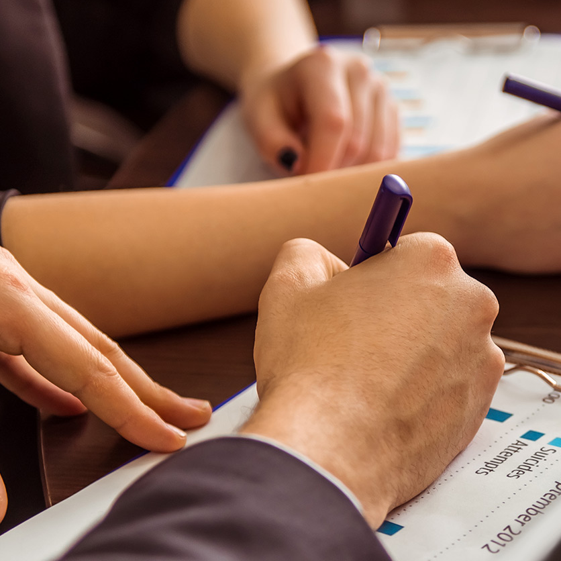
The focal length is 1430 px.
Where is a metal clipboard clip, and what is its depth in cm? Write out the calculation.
Pixel: (451, 36)
Endpoints: (361, 39), (539, 35)
Span in the image = √((539 - 361)² + (39 - 35)²) = 178 px
Real span ≈ 12.4 cm
Distance = focal length · real span / span in the image = 1430 · 12.4 / 178 = 99.6 cm
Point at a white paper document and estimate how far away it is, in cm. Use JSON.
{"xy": [437, 97], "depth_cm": 92.4}
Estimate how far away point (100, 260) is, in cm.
73.2
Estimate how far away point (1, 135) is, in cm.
93.0
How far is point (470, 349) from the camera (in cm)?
61.3
